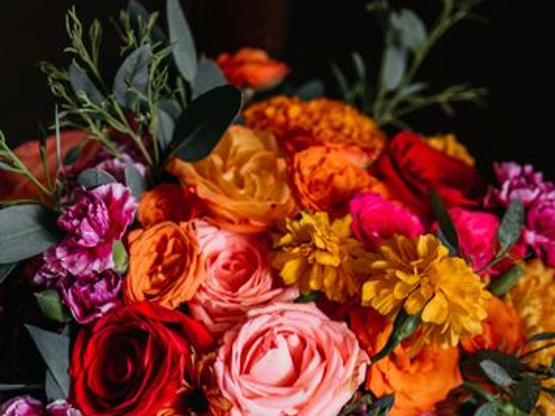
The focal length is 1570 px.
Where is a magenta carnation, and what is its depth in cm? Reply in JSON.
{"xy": [544, 223], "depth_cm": 63.7}
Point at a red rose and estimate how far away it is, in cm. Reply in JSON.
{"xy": [131, 370], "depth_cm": 57.3}
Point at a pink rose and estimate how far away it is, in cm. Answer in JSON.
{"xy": [287, 379], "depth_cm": 56.5}
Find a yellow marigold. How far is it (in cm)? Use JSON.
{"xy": [315, 123], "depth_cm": 65.7}
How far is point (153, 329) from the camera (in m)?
0.575
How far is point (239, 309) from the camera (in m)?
0.587
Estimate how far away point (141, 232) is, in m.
0.593
